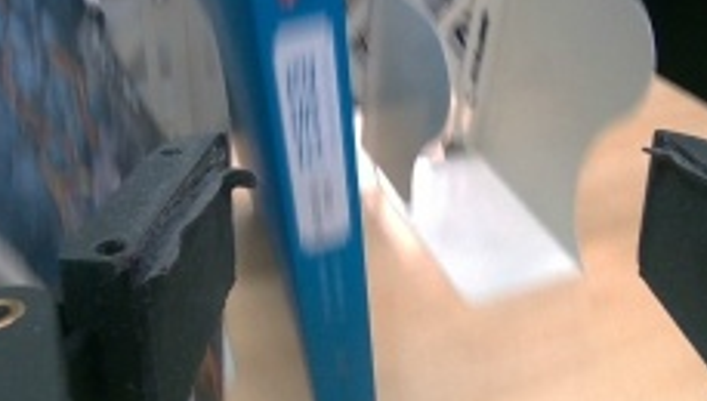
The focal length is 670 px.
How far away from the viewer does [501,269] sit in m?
0.415

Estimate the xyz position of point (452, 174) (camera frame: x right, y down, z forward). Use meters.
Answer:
(0.072, -0.020, 0.489)

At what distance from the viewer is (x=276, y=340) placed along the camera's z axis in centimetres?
36.1

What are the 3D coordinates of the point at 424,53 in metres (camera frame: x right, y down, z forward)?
(0.039, -0.080, 0.358)

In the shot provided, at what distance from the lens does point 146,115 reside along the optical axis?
1.238ft

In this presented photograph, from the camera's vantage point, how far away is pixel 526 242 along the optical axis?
0.437m

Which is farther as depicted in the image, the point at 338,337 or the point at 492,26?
the point at 492,26

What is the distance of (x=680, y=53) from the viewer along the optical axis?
149.2 cm

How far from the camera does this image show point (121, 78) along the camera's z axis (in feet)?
1.162

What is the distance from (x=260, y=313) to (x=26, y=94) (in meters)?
0.177

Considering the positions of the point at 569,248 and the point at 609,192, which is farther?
the point at 609,192

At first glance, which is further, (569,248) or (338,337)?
(569,248)

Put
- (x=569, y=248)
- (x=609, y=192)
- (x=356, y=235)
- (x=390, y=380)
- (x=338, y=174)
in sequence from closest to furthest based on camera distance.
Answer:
(x=338, y=174) < (x=356, y=235) < (x=390, y=380) < (x=569, y=248) < (x=609, y=192)

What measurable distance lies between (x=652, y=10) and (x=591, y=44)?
4.433ft

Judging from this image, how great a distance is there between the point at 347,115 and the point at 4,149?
0.378ft

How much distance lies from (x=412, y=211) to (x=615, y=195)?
0.523ft

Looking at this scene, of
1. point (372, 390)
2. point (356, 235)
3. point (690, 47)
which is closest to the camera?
point (356, 235)

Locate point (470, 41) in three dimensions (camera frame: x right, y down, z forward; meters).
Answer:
(0.081, -0.109, 0.449)

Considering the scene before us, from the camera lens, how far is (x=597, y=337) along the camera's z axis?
1.253 ft

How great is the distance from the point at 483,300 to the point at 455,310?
0.063 feet

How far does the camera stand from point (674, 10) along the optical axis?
1.474 meters

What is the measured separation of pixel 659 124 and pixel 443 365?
343 millimetres

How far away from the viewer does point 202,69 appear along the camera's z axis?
14.53 inches
